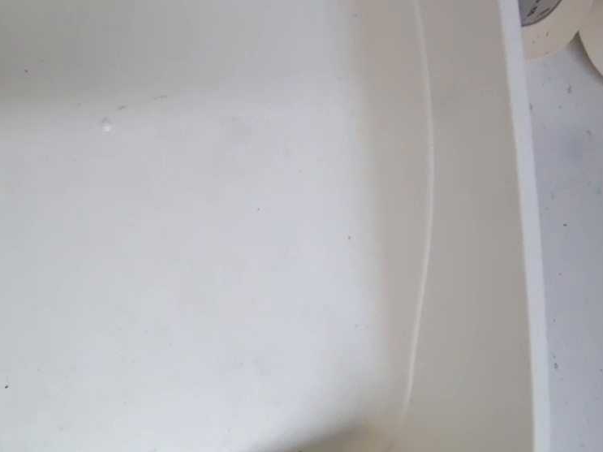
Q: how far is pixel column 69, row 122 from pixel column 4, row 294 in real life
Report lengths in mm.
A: 89 millimetres
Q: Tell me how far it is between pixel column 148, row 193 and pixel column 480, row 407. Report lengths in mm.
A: 189 millimetres
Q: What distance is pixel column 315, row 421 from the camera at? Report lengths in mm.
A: 317 millimetres
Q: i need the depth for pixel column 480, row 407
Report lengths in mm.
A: 292 millimetres
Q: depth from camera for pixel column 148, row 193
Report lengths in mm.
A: 279 millimetres
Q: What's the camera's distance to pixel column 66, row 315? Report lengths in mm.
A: 256 millimetres
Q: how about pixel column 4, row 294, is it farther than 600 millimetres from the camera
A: no
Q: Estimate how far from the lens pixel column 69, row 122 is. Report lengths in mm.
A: 262 millimetres
